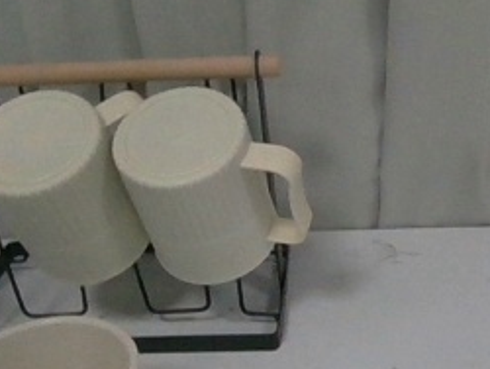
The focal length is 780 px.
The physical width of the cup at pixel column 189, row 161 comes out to 3.5 in.
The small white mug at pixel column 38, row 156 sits 16.4 in from the camera.
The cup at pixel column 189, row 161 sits 16.2 in from the camera.
